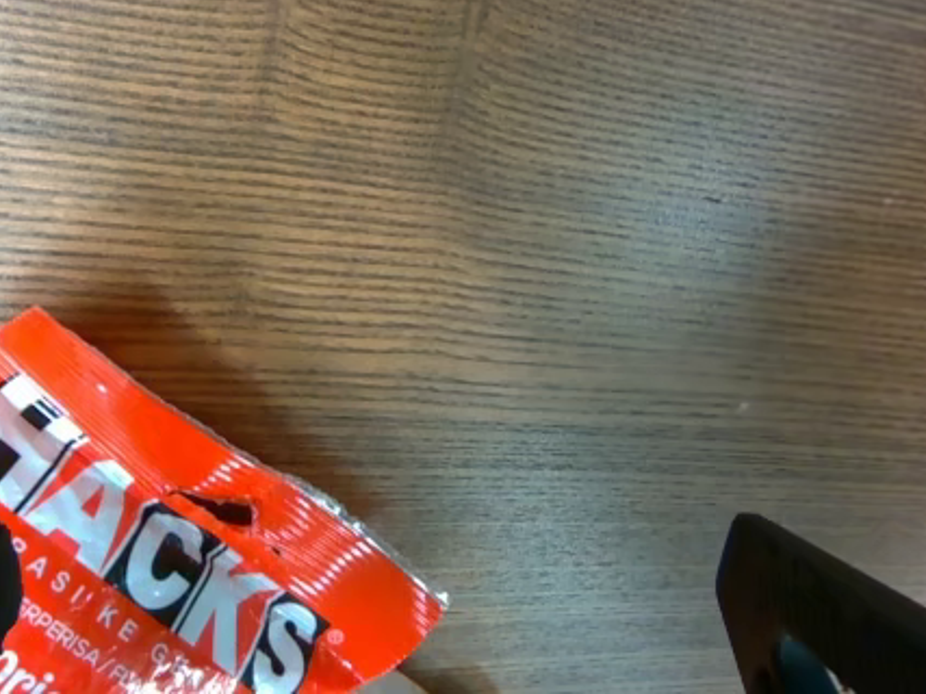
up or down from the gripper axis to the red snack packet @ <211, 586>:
down
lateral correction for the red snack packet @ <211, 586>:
left
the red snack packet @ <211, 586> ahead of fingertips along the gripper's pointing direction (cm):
3.0
